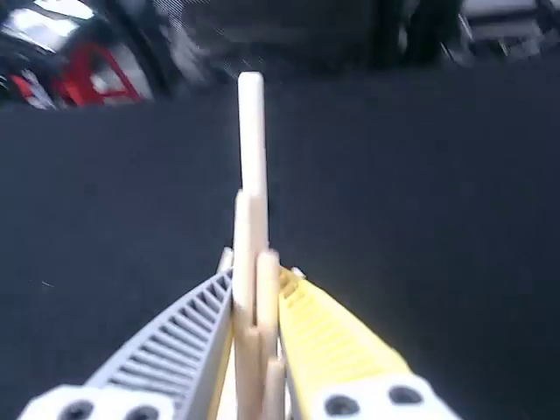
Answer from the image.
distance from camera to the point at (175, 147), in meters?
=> 0.363m or so.
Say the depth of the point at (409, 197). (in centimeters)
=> About 28.5cm from the camera.
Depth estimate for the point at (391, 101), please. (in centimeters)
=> Estimated at 35.0cm.
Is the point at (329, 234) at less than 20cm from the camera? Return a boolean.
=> False
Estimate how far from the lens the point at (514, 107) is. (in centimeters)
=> The camera is 32.0cm from the point at (514, 107).
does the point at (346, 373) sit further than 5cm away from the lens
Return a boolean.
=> True
